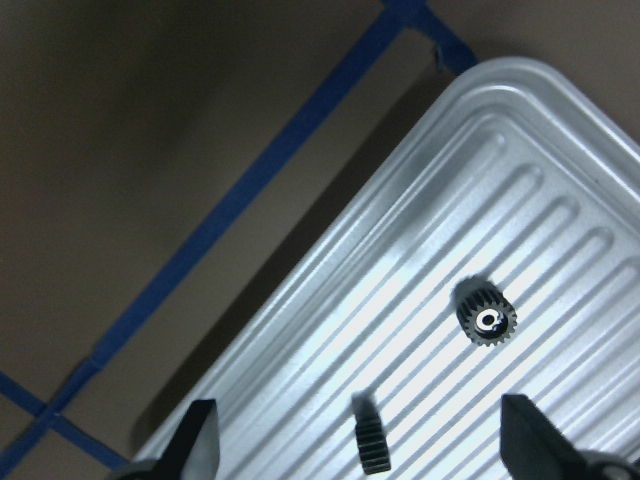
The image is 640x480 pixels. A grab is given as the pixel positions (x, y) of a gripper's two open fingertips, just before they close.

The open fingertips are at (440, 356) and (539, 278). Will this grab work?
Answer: Yes

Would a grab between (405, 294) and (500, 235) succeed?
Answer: No

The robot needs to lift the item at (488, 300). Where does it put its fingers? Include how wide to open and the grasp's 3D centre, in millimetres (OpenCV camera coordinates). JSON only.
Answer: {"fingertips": [[441, 343], [534, 289]], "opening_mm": 45, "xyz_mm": [70, 33, 198]}

